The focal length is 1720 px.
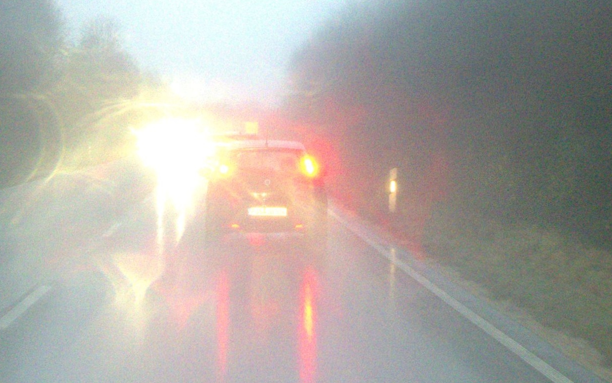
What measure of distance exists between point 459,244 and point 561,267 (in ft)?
15.4

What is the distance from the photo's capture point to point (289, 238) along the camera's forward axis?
882 inches

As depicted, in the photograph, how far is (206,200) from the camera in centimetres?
2238

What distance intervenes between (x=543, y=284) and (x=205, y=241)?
6.51 metres

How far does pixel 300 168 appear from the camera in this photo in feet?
73.5

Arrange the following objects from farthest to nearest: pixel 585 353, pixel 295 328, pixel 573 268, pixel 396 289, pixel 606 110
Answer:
1. pixel 606 110
2. pixel 396 289
3. pixel 295 328
4. pixel 573 268
5. pixel 585 353

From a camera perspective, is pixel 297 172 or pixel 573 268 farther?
pixel 297 172

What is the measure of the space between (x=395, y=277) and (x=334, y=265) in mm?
9171

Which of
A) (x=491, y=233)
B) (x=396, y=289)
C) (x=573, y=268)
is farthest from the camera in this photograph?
(x=396, y=289)

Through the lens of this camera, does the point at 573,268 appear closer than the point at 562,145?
Yes

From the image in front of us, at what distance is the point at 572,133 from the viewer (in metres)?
37.0

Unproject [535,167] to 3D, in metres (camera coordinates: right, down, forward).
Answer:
(5.00, -0.52, 37.68)

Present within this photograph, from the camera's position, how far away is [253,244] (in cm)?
2242

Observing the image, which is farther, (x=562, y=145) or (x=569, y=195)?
(x=562, y=145)

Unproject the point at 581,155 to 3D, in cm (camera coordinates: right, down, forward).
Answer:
(498, -65, 3135)

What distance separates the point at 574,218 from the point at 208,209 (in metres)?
15.4

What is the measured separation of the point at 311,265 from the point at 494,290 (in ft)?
18.2

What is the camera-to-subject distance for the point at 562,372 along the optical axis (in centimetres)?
1171

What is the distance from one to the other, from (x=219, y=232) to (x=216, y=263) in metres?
0.41

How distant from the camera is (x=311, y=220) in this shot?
22.5 m

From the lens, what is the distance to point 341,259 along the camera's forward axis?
22.2m

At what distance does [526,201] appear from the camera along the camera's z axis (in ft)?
126

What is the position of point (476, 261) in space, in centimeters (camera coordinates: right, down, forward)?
(205, 83, 2083)
